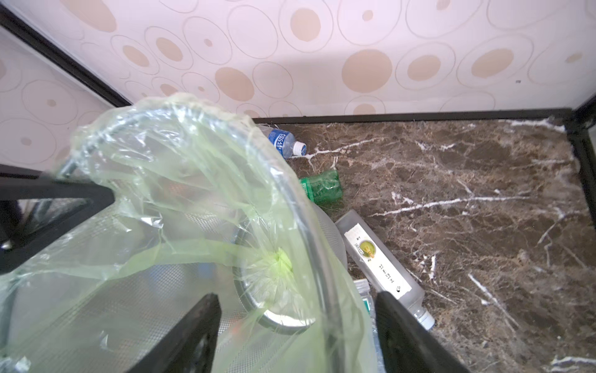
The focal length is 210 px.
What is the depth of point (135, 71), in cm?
57.4
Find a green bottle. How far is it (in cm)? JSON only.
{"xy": [321, 185], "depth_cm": 43.0}
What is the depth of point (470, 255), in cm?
36.6
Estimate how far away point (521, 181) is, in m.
0.385
